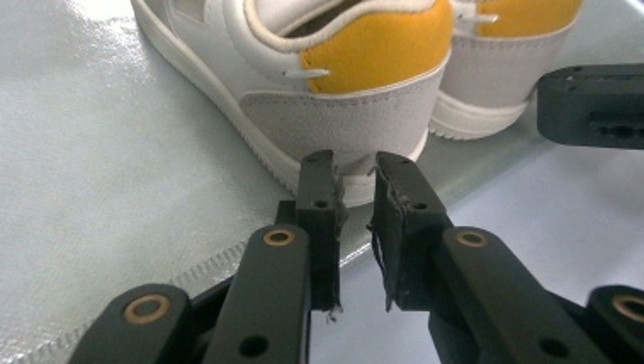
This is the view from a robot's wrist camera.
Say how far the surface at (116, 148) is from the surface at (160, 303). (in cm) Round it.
9 cm.
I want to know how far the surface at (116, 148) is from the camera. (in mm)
133 mm.
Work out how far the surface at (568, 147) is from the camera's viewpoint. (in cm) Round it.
17 cm.
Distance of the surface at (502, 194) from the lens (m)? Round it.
0.15 m.
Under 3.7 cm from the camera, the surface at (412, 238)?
No.
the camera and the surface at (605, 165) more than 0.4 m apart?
No.
